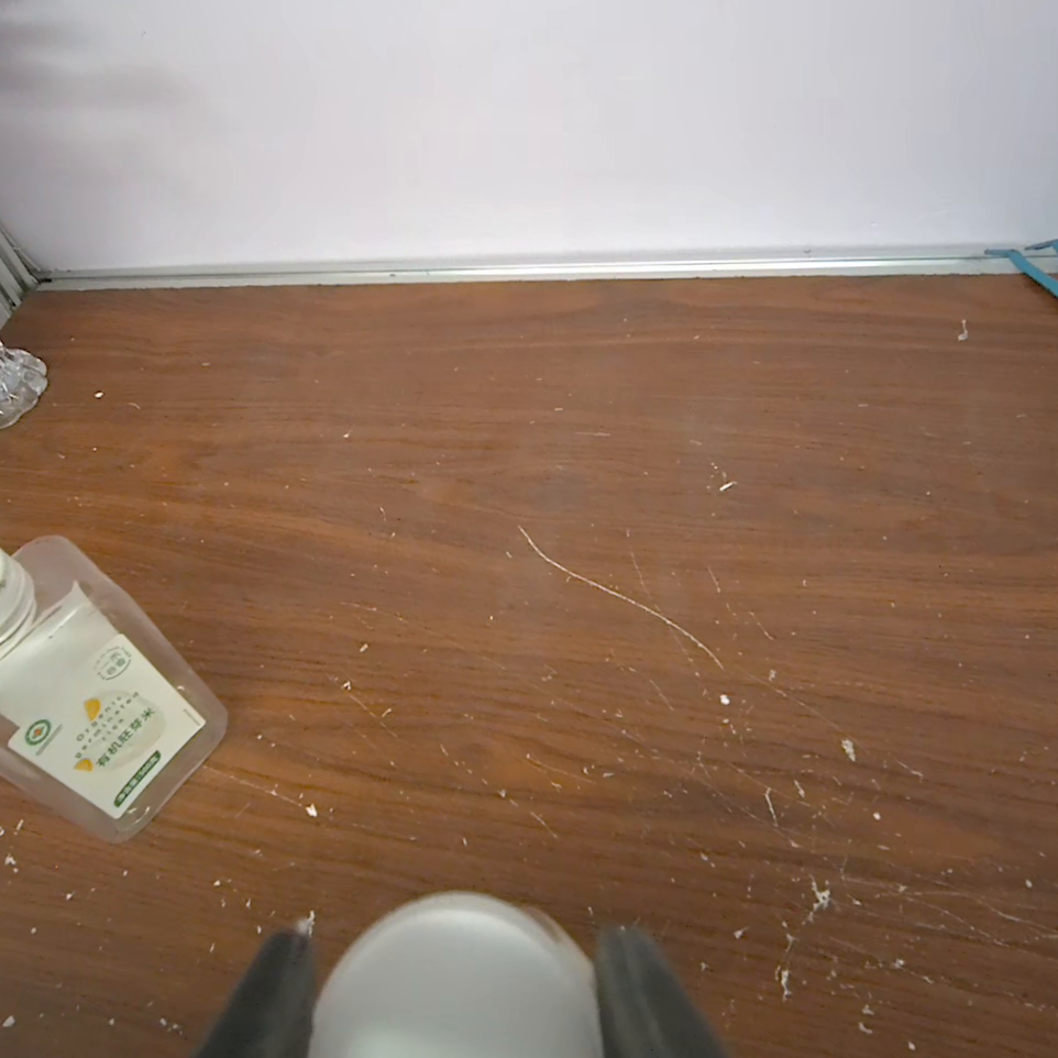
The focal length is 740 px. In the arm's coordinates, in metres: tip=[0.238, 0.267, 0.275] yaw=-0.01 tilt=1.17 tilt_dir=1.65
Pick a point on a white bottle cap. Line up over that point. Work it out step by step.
White bottle cap: at (454, 1031)
Where the gripper would land: (428, 973)
Error right in the image ~ 0.005 m
Error up in the image ~ -0.008 m
Image right, in the arm's axes = (cos(yaw), sin(yaw)) = (cos(-0.01), sin(-0.01)) = (1.000, -0.010)
Image up, in the arm's axes = (-sin(yaw), cos(yaw)) = (0.010, 1.000)
Move = error right * image right + error up * image up = 0.005 * (1.000, -0.010) + (-0.008) * (0.010, 1.000) = (0.005, -0.008) m
Goal = tip + move = (0.238, 0.267) + (0.005, -0.008) = (0.243, 0.259) m
Length of the move = sqrt(0.005**2 + (-0.008)**2) = 0.009 m
Lined up before moving (within 0.02 m)? 0.009 < 0.02, so yes
